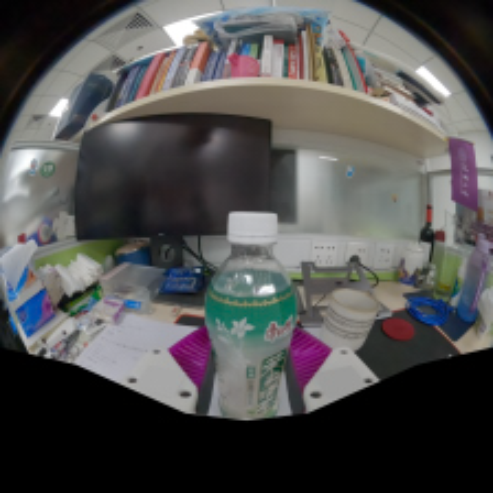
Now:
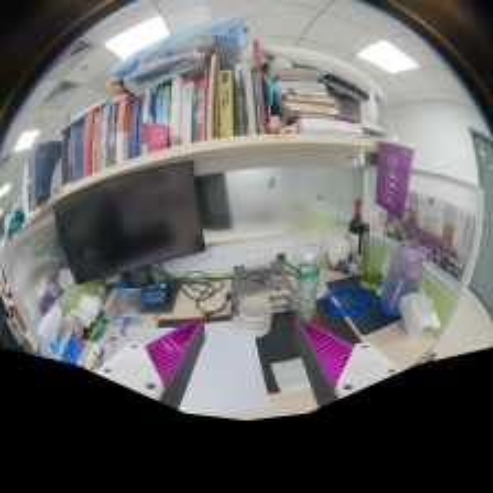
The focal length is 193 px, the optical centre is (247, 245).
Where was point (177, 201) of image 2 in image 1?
[245, 158]
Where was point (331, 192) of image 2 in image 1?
[404, 195]
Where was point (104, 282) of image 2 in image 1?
[114, 253]
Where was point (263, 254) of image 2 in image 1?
[335, 253]
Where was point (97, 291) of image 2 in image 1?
[102, 260]
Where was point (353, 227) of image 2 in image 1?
[424, 236]
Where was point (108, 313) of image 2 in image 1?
[106, 288]
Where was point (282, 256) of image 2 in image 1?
[357, 259]
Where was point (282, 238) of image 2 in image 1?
[357, 238]
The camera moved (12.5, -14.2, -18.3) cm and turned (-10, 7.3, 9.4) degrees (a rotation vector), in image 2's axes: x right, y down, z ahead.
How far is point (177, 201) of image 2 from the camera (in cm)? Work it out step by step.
Same point in image 1: (245, 158)
Lens distortion: too large to triangulate
Estimated depth ~ 58.4 cm
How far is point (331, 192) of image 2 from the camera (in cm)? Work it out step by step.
Same point in image 1: (404, 195)
Lens distortion: too large to triangulate
Estimated depth ~ 70.4 cm
